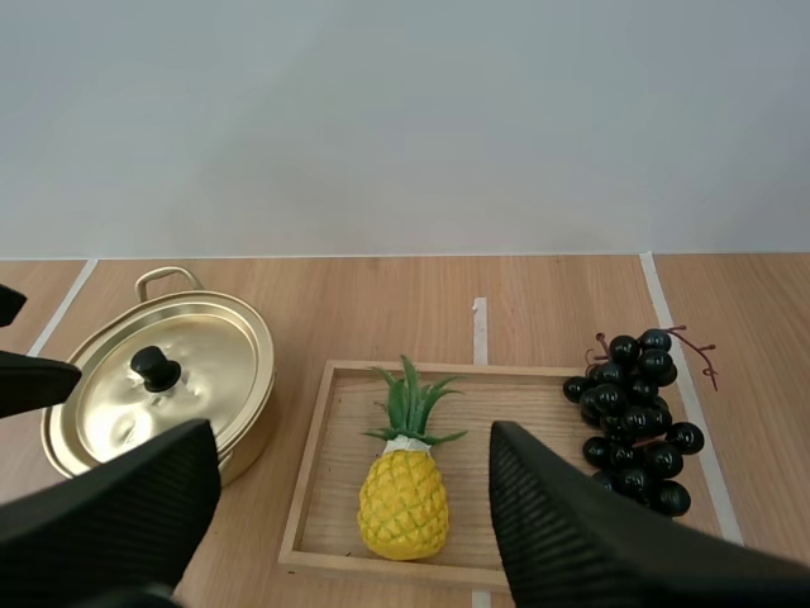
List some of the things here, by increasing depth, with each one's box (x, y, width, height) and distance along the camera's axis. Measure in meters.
yellow toy pineapple: [357, 356, 109, 205]; 0.291 m
black grape bunch: [563, 326, 155, 191]; 0.318 m
wooden tray: [280, 361, 316, 231]; 0.343 m
gold metal pot: [42, 267, 233, 218]; 0.348 m

